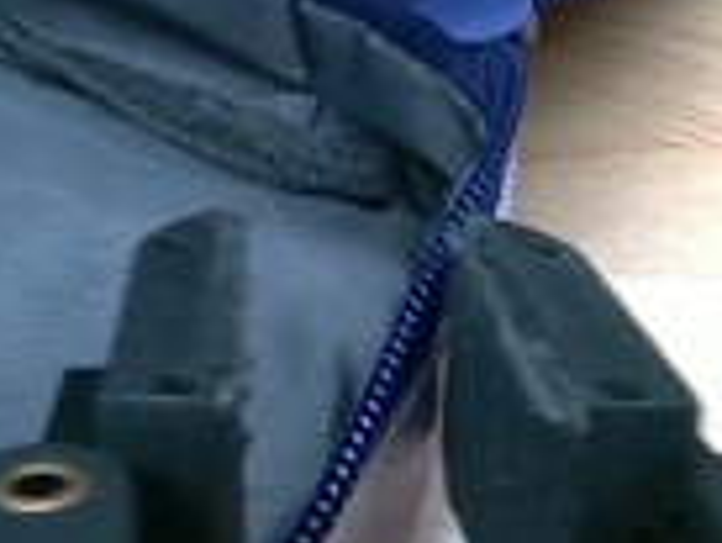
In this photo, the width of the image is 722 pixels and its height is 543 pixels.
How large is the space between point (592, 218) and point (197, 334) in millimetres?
88

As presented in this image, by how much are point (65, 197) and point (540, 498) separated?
0.095 meters

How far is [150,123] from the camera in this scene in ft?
0.542

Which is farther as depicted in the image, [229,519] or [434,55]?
[434,55]

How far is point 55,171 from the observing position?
6.22 inches

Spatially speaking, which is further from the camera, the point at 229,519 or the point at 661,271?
the point at 661,271

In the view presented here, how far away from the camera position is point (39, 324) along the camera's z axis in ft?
0.449

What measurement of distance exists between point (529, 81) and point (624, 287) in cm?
3.8

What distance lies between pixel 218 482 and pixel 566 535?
23 millimetres

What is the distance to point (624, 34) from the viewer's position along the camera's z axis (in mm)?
178

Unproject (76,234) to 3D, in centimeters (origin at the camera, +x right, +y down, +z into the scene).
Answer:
(-3.8, -0.5, 14.8)

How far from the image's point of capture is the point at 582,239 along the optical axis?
157 millimetres

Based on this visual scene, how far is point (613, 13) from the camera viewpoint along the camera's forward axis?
18.1 centimetres

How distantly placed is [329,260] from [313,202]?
0.012 m

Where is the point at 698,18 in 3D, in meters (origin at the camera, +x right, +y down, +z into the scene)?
(0.051, -0.038, 0.180)

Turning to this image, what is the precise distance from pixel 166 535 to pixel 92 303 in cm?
6.8

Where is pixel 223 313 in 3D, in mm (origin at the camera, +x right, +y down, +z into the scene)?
(-10, 3, 86)

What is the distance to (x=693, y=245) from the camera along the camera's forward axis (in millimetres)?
155

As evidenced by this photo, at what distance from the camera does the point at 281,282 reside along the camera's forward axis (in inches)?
5.74

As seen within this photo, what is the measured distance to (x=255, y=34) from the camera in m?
0.161
